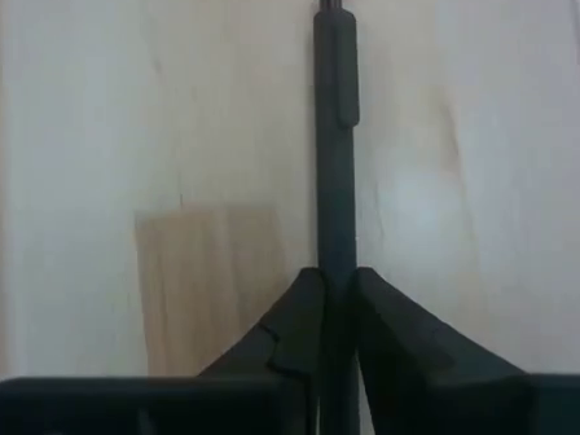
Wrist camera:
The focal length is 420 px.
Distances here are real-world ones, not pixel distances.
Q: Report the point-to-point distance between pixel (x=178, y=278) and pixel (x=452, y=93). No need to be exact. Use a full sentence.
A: The distance from pixel (x=178, y=278) to pixel (x=452, y=93) is 67 mm.
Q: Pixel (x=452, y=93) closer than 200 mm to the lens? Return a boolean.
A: True
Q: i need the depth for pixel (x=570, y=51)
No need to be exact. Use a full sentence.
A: The camera is separated from pixel (x=570, y=51) by 91 mm.
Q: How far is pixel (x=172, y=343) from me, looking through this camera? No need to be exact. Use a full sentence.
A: From the viewpoint of this photo, pixel (x=172, y=343) is 78 mm away.
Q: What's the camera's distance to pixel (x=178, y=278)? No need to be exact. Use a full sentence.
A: Pixel (x=178, y=278) appears at a camera distance of 79 mm.
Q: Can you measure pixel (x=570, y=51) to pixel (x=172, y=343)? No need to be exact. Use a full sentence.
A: distance from pixel (x=570, y=51) to pixel (x=172, y=343) is roughly 103 mm
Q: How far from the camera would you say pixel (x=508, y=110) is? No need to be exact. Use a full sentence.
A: From the lens, pixel (x=508, y=110) is about 90 mm away.
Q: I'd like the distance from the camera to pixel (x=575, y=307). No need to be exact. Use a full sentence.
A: By my estimate, pixel (x=575, y=307) is 90 mm from the camera.
